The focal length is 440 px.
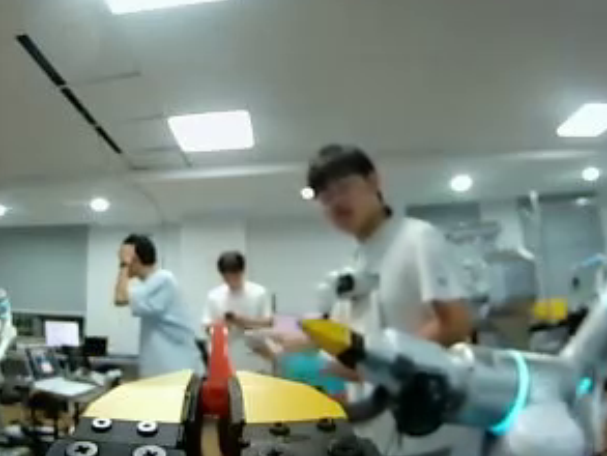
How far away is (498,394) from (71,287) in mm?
5751

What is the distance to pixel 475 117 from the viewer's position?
3.622m

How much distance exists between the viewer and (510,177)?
16.709 ft

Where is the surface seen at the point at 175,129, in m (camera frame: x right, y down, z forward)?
(-0.987, -0.762, 3.240)

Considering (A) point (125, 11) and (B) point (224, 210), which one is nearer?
(A) point (125, 11)

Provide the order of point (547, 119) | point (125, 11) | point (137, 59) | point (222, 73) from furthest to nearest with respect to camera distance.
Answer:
point (547, 119) → point (222, 73) → point (137, 59) → point (125, 11)

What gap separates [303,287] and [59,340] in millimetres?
3208

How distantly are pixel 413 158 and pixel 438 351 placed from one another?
4044 millimetres

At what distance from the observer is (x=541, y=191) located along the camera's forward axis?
581.0cm

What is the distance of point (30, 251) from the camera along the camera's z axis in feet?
17.119

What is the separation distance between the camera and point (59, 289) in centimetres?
514.9

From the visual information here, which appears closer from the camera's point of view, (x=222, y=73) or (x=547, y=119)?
(x=222, y=73)

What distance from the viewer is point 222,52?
94.47 inches

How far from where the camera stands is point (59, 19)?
5.974 ft

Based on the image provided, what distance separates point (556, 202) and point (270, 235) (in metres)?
4.117

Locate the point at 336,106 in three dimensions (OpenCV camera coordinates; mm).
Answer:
(266, -903, 3227)

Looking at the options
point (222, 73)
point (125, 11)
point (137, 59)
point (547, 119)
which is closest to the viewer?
point (125, 11)

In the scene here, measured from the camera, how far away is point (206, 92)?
2.804 meters

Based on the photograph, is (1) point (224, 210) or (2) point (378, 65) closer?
(2) point (378, 65)

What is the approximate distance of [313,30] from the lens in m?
2.295

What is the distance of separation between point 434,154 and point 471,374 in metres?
4.159

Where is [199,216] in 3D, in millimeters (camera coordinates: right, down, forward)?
(-1295, -137, 5411)

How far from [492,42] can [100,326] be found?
5.306m
